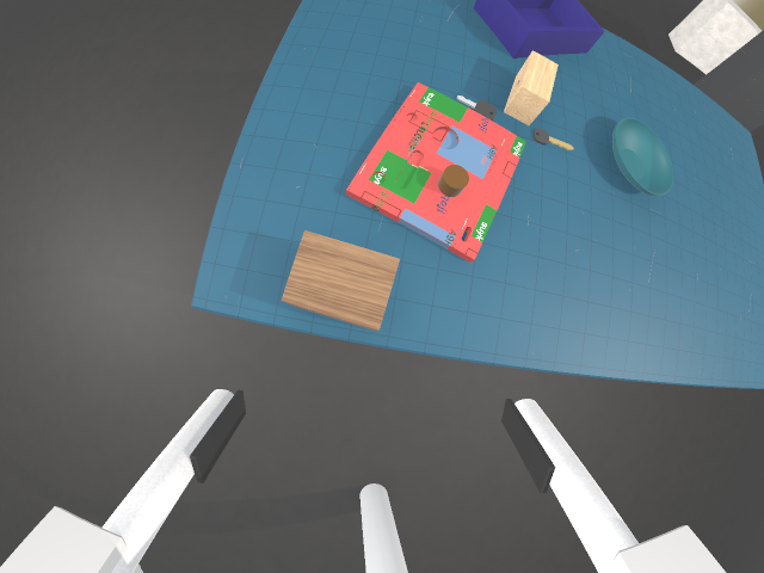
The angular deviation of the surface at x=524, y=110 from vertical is 0 deg.
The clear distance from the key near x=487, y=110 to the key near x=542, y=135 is 2in.
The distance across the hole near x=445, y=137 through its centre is 1in.
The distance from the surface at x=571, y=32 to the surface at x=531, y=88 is 6in.
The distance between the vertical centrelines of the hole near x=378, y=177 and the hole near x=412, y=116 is 3in.
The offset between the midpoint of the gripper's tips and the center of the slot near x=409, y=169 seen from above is 7in.
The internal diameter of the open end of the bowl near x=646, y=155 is 4in.
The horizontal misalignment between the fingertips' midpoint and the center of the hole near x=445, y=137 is 9in.
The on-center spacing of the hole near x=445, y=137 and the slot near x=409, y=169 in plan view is 2in.
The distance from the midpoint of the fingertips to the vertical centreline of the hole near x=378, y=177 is 6in.
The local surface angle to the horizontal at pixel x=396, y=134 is 0 deg.
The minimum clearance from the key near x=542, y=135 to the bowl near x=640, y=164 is 2in.
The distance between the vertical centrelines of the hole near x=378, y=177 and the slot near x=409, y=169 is 1in.
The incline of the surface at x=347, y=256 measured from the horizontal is 0 deg.
